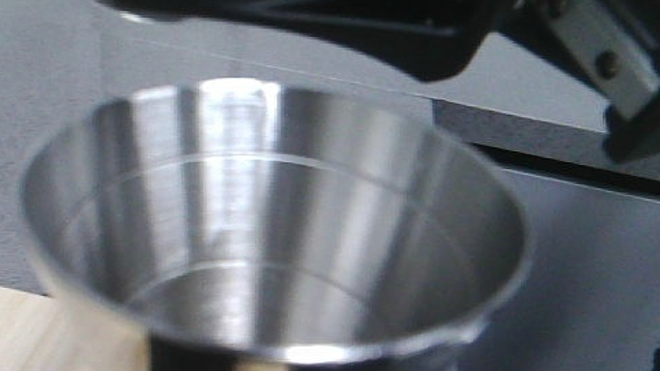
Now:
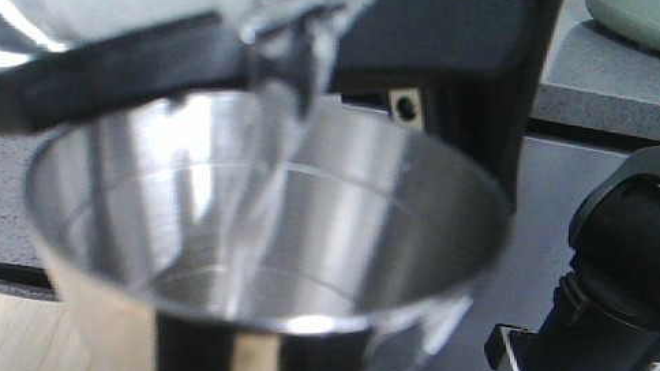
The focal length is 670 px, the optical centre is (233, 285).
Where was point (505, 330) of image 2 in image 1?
out of view
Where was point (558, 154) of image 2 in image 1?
[658, 213]
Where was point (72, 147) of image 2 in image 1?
moved
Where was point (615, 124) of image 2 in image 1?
out of view
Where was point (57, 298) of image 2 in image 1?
hidden
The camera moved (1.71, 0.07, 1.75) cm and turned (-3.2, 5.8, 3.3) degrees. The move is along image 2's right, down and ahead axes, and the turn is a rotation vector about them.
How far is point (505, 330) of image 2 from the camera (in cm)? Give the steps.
In image 1: out of view, so can't triangulate
Depth by eye ≈ 54.3 cm
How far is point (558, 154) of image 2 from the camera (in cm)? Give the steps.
In image 1: (658, 213)
Lens distortion: small
Corrected for the turn = (658, 213) rotated by (3.2, -5.8, -3.3) degrees = (566, 159)
Disparity in x = 566 - 558 = 8 px, too small to triangulate
Depth by eye ≈ 74.3 cm
